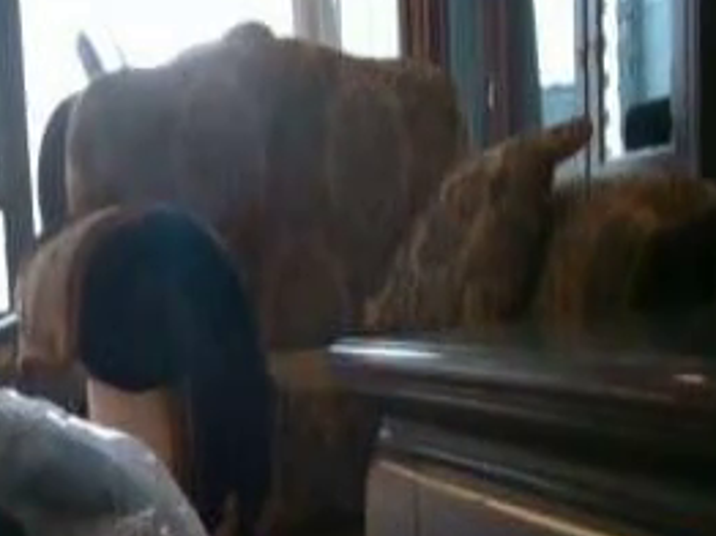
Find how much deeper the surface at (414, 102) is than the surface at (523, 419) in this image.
4.7 feet
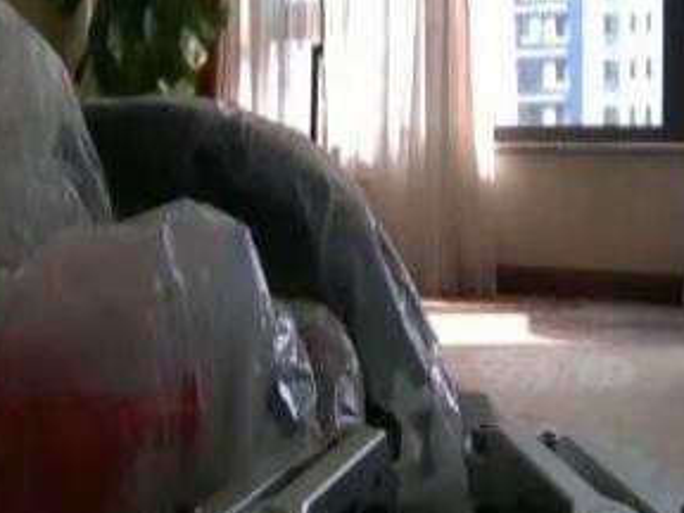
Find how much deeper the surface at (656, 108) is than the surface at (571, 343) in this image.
2.6 feet
